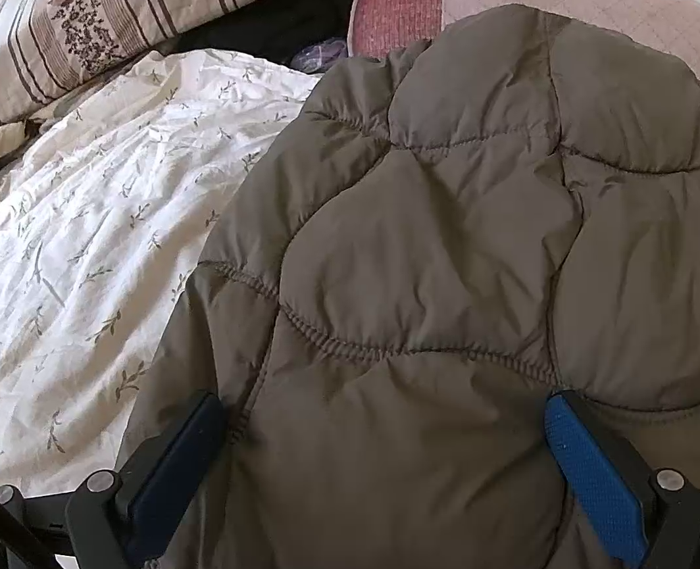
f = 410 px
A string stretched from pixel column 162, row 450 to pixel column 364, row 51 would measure 427mm.
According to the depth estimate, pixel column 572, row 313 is 110mm from the camera.
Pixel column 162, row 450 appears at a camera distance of 83mm.
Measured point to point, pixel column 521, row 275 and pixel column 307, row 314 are 70mm apart.
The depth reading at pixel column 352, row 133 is 181mm.
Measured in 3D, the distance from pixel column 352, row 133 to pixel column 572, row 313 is 126mm.
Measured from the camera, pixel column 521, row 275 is 120mm away.
